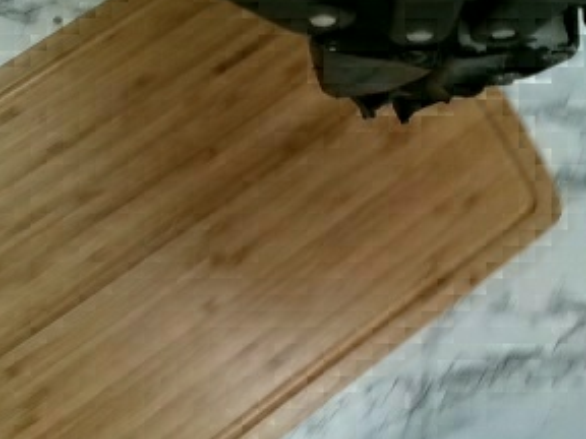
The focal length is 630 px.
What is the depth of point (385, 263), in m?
0.40
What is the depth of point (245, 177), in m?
0.40
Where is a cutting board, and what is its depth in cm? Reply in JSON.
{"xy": [171, 261], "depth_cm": 39.1}
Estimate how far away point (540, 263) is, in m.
0.41
